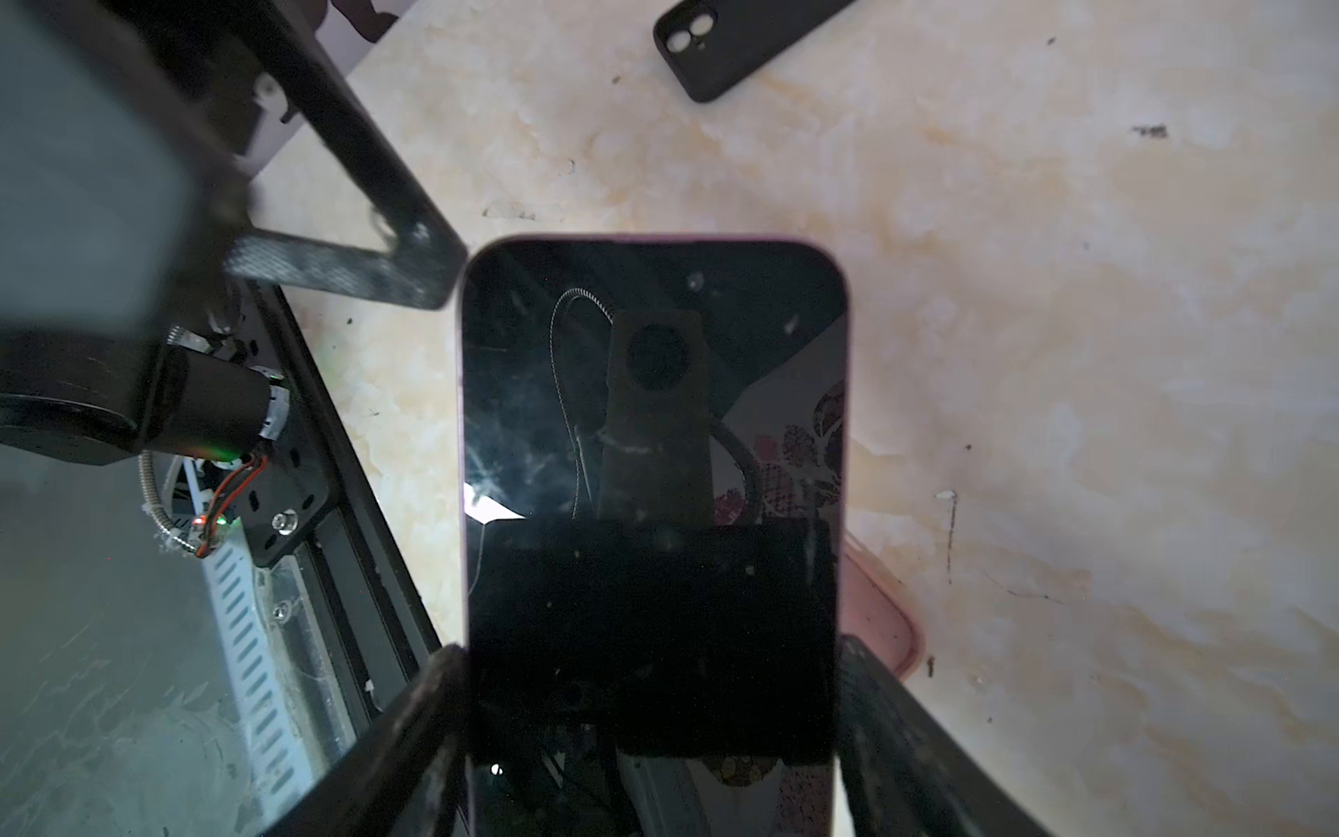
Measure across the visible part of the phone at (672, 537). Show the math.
True size ~ 6.9 cm
Edges: (466, 535), (839, 539)
Size in the image = sqrt((839 - 466)**2 + (539 - 535)**2) = 373 px
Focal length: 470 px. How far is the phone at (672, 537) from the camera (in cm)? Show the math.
Depth = focal length * true size / size in the image = 470 * 6.9 / 373 = 8.7 cm
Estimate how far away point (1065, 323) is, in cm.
20.0
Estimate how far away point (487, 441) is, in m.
0.086
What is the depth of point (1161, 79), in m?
0.213
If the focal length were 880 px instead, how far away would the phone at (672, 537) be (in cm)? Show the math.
Depth = focal length * true size / size in the image = 880 * 6.9 / 373 = 16.3 cm
